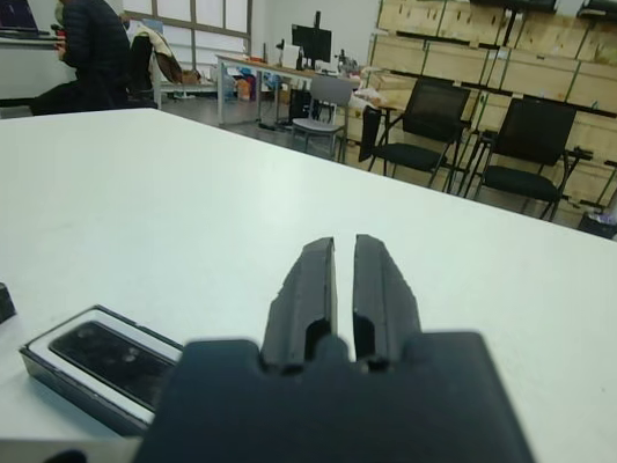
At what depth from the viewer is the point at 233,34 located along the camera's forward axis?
5341 millimetres

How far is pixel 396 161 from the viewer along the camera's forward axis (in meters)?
2.42

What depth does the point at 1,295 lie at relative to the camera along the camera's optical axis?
9.49 inches

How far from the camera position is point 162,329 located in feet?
0.83

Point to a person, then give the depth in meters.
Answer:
(82, 42), 2.029 meters

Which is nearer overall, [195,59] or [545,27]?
[545,27]

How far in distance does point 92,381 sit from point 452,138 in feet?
8.87

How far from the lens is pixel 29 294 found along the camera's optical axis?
273 millimetres

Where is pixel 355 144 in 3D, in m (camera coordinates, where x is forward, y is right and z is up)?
(2.920, 0.402, 0.731)

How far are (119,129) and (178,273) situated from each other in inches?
21.22

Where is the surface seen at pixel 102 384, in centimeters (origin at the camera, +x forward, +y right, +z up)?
(18.4, -10.7, -8.0)

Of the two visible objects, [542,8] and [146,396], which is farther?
[542,8]

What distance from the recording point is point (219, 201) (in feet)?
1.54

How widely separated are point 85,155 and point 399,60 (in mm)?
3071

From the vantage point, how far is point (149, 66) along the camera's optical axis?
2571mm

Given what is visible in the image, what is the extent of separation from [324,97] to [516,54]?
1.46m

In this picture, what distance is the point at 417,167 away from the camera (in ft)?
7.79

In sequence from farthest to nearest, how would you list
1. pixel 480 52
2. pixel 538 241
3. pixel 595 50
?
1. pixel 480 52
2. pixel 595 50
3. pixel 538 241
